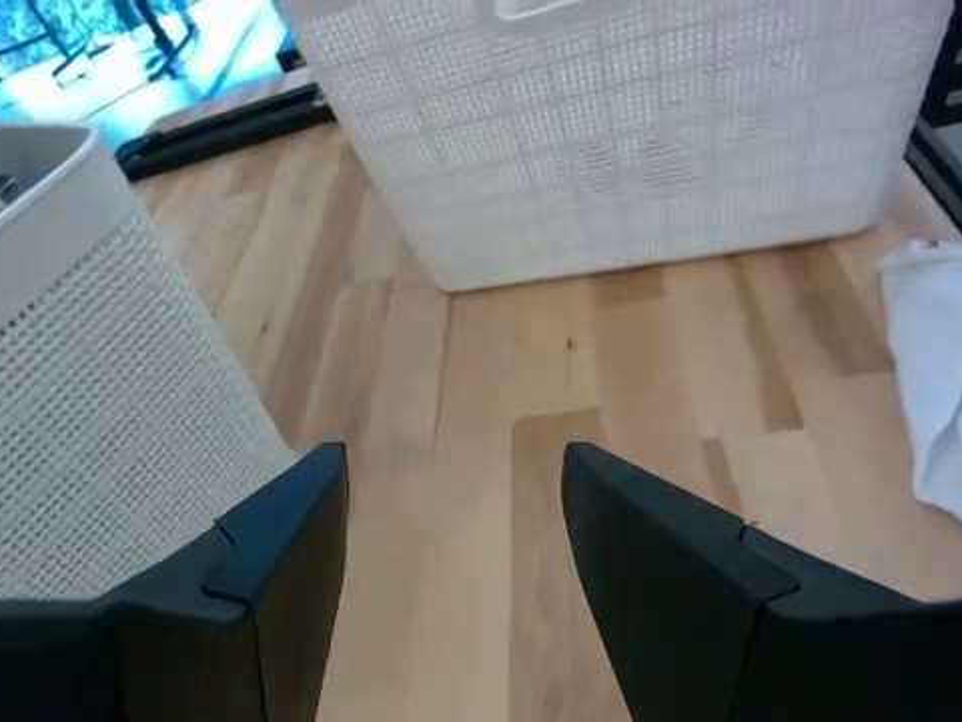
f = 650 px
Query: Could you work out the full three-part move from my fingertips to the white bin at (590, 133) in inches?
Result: 3.5 right, 2.1 up, 9.9 forward
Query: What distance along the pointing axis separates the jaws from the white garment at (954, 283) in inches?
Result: 6.5
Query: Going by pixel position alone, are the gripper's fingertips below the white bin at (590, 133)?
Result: yes
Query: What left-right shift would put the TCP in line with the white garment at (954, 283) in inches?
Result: 8.7 right
